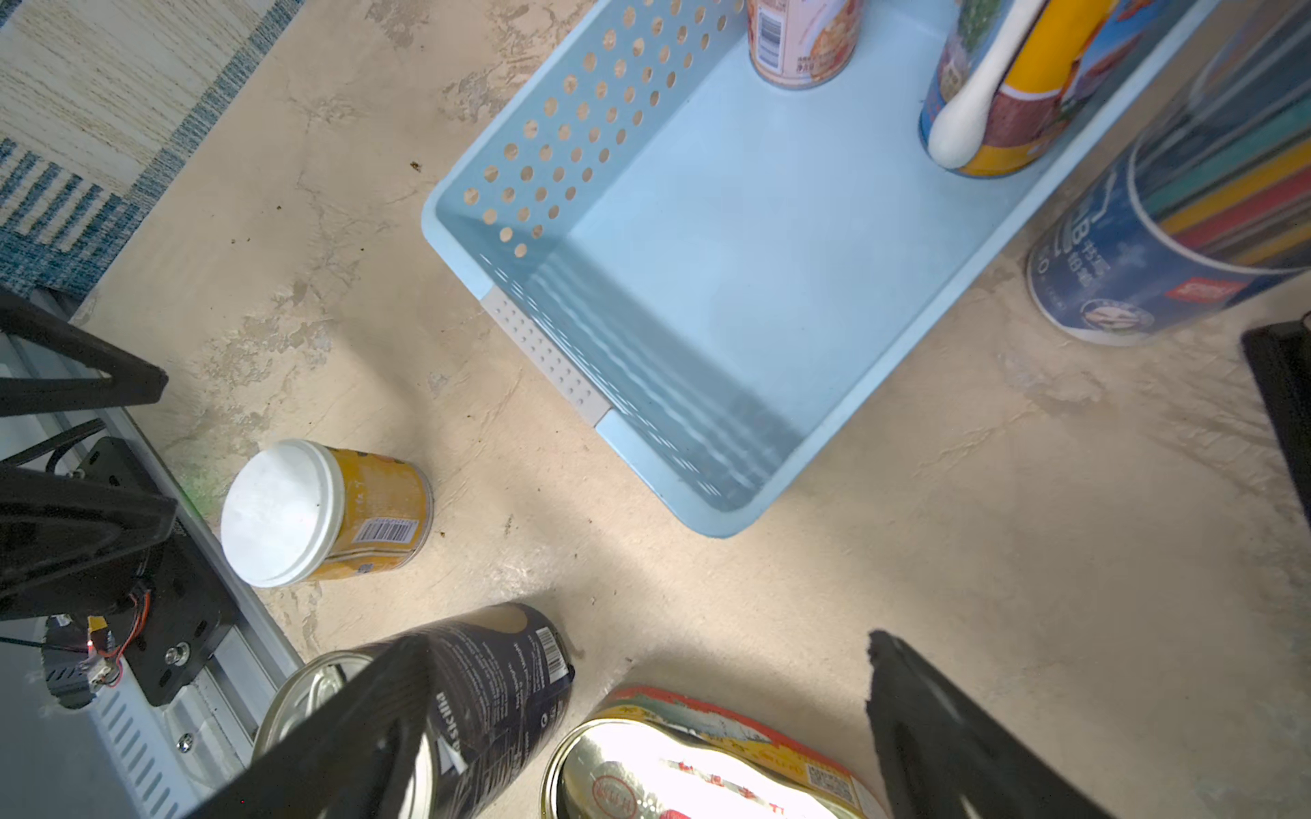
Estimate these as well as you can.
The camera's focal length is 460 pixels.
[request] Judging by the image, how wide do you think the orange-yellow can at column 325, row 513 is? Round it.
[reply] 7 centimeters
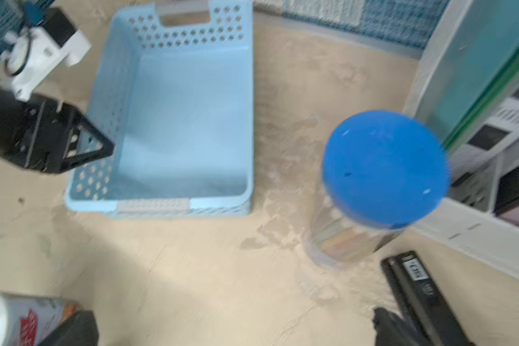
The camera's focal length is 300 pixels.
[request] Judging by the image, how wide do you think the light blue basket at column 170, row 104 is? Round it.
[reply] 23 centimeters
